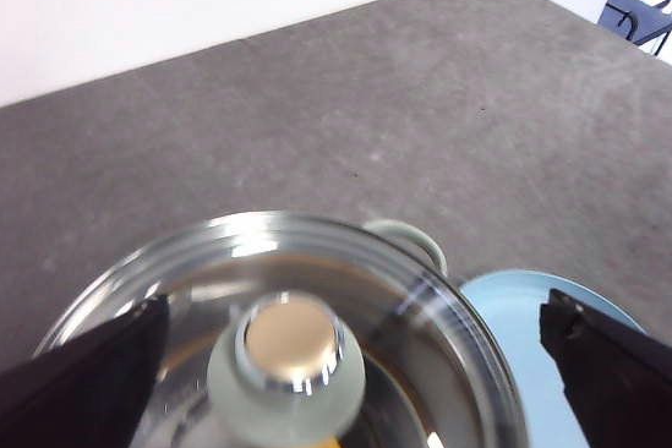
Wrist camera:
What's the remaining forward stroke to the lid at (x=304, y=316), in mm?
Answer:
103 millimeters
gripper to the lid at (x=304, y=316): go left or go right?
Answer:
left
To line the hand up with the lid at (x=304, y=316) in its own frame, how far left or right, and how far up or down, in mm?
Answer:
left 24 millimeters, down 67 millimeters
